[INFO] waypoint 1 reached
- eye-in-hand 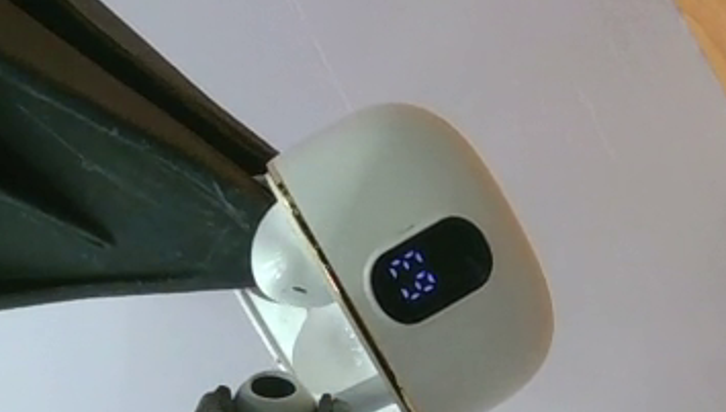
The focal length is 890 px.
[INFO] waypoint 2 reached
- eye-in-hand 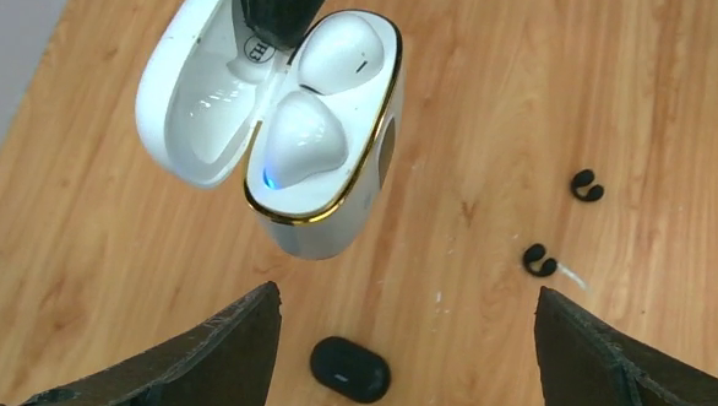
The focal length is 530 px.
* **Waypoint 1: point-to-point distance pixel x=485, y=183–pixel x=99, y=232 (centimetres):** 7
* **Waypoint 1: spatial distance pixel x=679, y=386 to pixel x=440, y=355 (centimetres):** 52
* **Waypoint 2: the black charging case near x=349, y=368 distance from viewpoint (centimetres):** 40
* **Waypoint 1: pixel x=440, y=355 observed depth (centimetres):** 14
